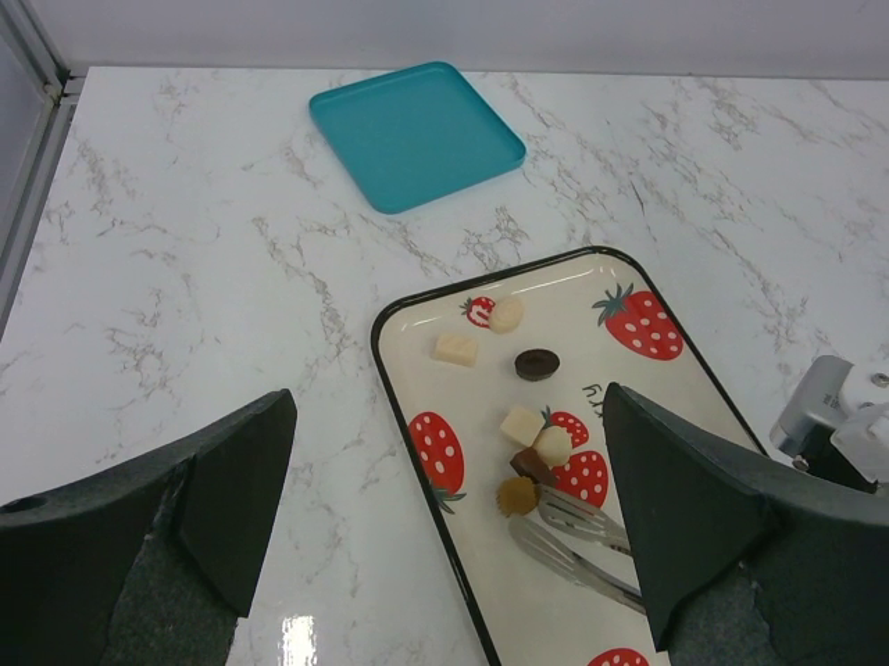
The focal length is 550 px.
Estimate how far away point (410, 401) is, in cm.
43.6
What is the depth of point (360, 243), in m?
0.513
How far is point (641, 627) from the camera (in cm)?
37.2
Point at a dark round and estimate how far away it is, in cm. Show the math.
Position in the image: (535, 364)
Opposite edges: (515, 368), (559, 361)
Size in the image = √((559 − 515)² + (368 − 361)²) = 45 px
True size ≈ 3.7 cm
Depth = focal length × true size / size in the image = 550 × 3.7 / 45 = 45.2 cm
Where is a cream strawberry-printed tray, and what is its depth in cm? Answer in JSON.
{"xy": [593, 308], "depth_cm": 49.8}
